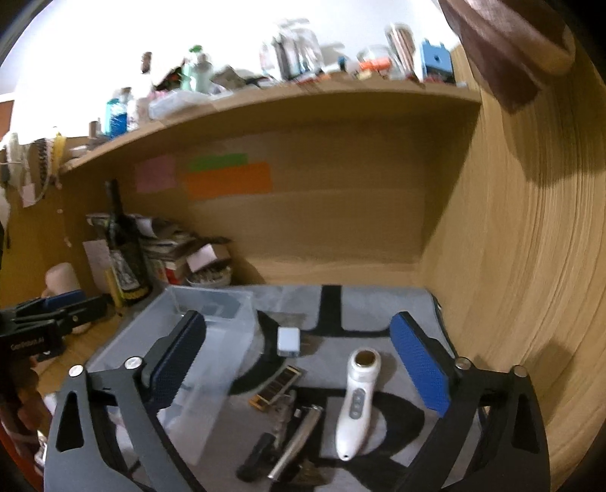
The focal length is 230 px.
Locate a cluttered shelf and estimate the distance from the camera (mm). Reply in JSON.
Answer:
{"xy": [303, 95], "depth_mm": 208}

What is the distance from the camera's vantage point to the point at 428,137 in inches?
14.00

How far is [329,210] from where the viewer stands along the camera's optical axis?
1.521 feet

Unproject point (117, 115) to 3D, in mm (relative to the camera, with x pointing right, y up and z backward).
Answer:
(-317, 241, -268)

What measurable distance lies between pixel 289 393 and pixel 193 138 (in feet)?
1.470

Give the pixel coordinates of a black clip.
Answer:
[258,454]

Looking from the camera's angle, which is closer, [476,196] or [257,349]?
[476,196]

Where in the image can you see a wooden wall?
(530, 265)

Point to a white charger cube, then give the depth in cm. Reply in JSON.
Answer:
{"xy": [289, 341], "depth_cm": 30.8}

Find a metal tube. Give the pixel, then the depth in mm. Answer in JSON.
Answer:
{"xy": [295, 447], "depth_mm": 173}

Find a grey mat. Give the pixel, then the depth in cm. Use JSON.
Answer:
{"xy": [379, 307], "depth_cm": 39.4}

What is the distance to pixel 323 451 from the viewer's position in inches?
6.76

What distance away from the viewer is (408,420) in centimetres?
18.8

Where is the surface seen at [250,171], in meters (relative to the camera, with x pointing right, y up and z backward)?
(-0.098, 0.165, -0.458)

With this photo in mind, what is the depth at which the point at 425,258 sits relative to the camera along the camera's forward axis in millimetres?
426

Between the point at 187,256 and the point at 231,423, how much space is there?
36.7 cm

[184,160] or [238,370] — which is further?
[184,160]

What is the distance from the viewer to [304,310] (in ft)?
1.357

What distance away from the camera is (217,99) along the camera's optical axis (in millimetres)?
218

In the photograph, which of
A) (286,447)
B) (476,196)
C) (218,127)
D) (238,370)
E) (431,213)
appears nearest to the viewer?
(286,447)

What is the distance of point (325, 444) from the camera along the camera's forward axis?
7.09 inches

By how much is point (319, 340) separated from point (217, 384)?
165 millimetres

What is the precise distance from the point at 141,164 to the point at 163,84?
222 millimetres
